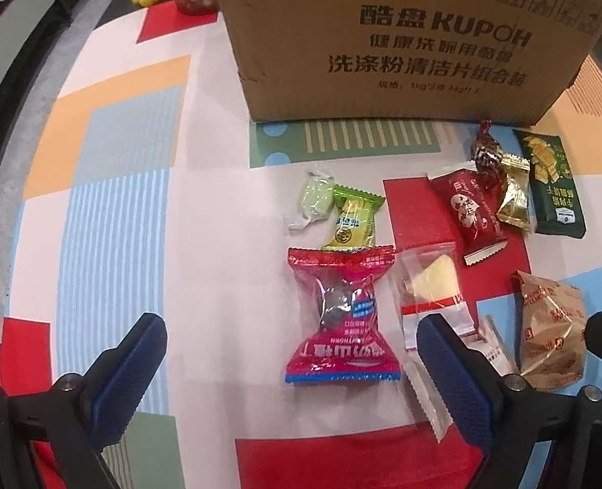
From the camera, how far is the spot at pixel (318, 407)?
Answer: 165 mm
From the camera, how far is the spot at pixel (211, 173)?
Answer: 210 mm
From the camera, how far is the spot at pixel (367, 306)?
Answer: 150 mm
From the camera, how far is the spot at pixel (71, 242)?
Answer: 203 mm
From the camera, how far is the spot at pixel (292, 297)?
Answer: 184 mm
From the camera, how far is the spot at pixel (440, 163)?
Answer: 202 mm
